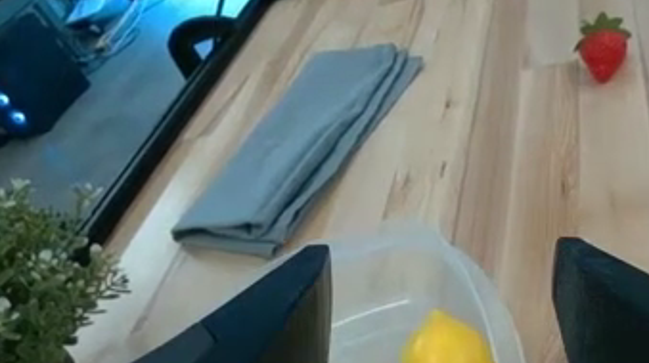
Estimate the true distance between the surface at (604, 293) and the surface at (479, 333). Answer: About 20.9cm.
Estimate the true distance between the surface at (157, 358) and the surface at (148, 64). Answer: About 358.9cm.
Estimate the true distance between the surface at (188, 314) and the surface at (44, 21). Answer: About 352.2cm.
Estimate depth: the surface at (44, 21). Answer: About 351.1cm.
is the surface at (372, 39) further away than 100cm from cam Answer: No.
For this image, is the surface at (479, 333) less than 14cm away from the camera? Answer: No.
